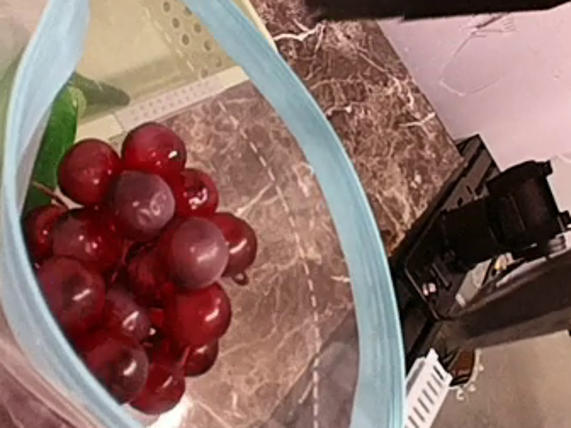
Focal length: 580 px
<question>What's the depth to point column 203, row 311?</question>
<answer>17.1 centimeters</answer>
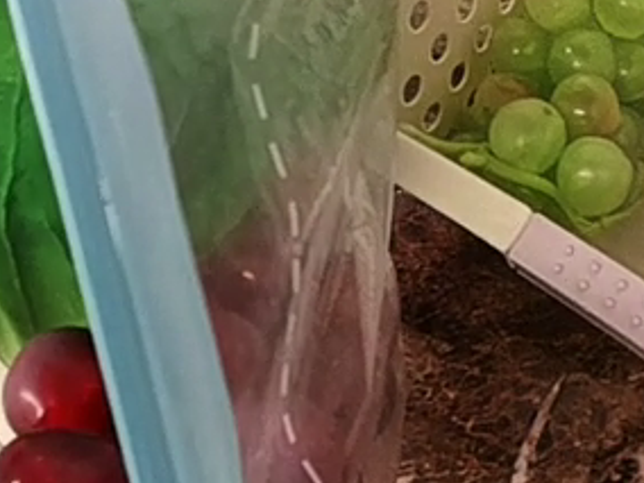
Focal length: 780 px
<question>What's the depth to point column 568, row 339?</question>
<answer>22.6 centimeters</answer>
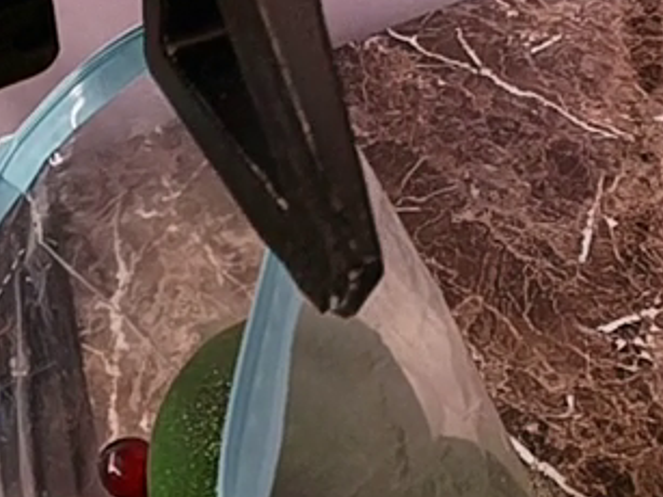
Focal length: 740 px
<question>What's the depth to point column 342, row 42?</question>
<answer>73.3 centimeters</answer>
